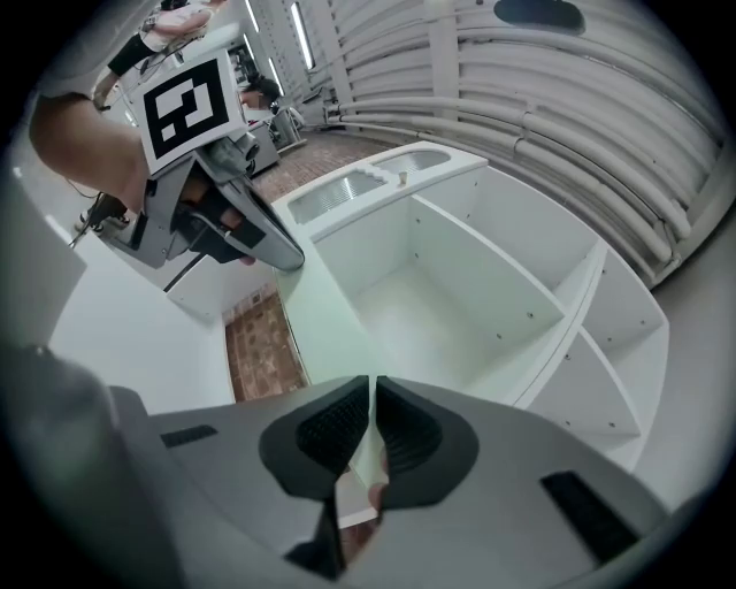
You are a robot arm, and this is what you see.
The depth of the thin board seen at (x=316, y=322) is one hundred forty millimetres.
The depth of the brick floor seen at (x=266, y=344) is five hundred ninety-three millimetres.
The depth of pixel (x=370, y=185) is four hundred four millimetres.
The depth of pixel (x=235, y=285) is five hundred seventy-two millimetres.
The depth of pixel (x=401, y=399) is seventy-eight millimetres.
The depth of pixel (x=230, y=182) is ninety-six millimetres.
The distance from the camera to pixel (x=442, y=382) is three hundred seventy-three millimetres.
Pixel (x=355, y=383) lies at roughly ninety-seven millimetres from the camera.
